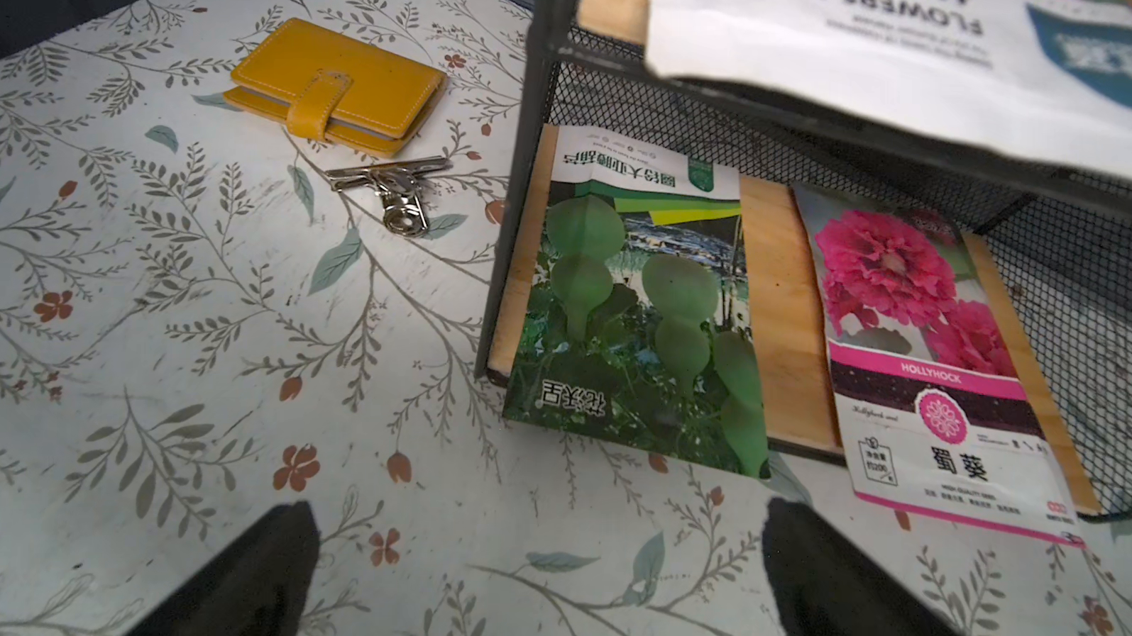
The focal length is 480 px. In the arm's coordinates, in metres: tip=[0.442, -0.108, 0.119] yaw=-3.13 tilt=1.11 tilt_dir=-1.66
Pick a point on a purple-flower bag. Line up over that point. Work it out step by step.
Purple-flower bag: pixel (884, 1)
Where the gripper would land: (477, 575)
Error right in the image ≈ 0.051 m
Error up in the image ≈ 0.071 m
Image right, in the arm's axes = (cos(yaw), sin(yaw)) = (cos(-3.13), sin(-3.13)) = (-1.000, -0.012)
Image up, in the arm's axes = (-sin(yaw), cos(yaw)) = (0.012, -1.000)
Move = error right × image right + error up × image up = 0.051 × (-1.000, -0.012) + 0.071 × (0.012, -1.000) = (-0.050, -0.072) m
Target = tip + move = (0.442, -0.108) + (-0.050, -0.072) = (0.392, -0.180) m
Length of the move = √((-0.050)² + (-0.072)²) = 0.088 m
Lined up already (within 0.02 m)? 0.088 ≥ 0.02, so no
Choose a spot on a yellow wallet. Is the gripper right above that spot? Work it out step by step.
Yellow wallet: pixel (338, 87)
Where the gripper would land: (477, 575)
Error right in the image ≈ -0.098 m
Error up in the image ≈ 0.220 m
Image right, in the arm's axes = (cos(yaw), sin(yaw)) = (cos(-3.13), sin(-3.13)) = (-1.000, -0.012)
Image up, in the arm's axes = (-sin(yaw), cos(yaw)) = (0.012, -1.000)
Move = error right × image right + error up × image up = -0.098 × (-1.000, -0.012) + 0.220 × (0.012, -1.000) = (0.101, -0.219) m
Target = tip + move = (0.442, -0.108) + (0.101, -0.219) = (0.543, -0.327) m
Length of the move = √(0.101² + (-0.219)²) = 0.241 m
Lined up (within 0.02 m)? 0.241 ≥ 0.02, so no
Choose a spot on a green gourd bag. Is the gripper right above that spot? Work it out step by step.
Green gourd bag: pixel (641, 318)
Where the gripper would land: (477, 575)
Error right in the image ≈ 0.072 m
Error up in the image ≈ 0.101 m
Image right, in the arm's axes = (cos(yaw), sin(yaw)) = (cos(-3.13), sin(-3.13)) = (-1.000, -0.012)
Image up, in the arm's axes = (-sin(yaw), cos(yaw)) = (0.012, -1.000)
Move = error right × image right + error up × image up = 0.072 × (-1.000, -0.012) + 0.101 × (0.012, -1.000) = (-0.071, -0.102) m
Target = tip + move = (0.442, -0.108) + (-0.071, -0.102) = (0.371, -0.210) m
Length of the move = √((-0.071)² + (-0.102)²) = 0.124 m
Lined up (within 0.02 m)? 0.124 ≥ 0.02, so no
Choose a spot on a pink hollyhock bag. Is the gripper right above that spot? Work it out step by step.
Pink hollyhock bag: pixel (922, 364)
Where the gripper would land: (477, 575)
Error right in the image ≈ 0.221 m
Error up in the image ≈ 0.088 m
Image right, in the arm's axes = (cos(yaw), sin(yaw)) = (cos(-3.13), sin(-3.13)) = (-1.000, -0.012)
Image up, in the arm's axes = (-sin(yaw), cos(yaw)) = (0.012, -1.000)
Move = error right × image right + error up × image up = 0.221 × (-1.000, -0.012) + 0.088 × (0.012, -1.000) = (-0.220, -0.091) m
Target = tip + move = (0.442, -0.108) + (-0.220, -0.091) = (0.222, -0.199) m
Length of the move = √((-0.220)² + (-0.091)²) = 0.238 m
Lined up (within 0.02 m)? 0.238 ≥ 0.02, so no
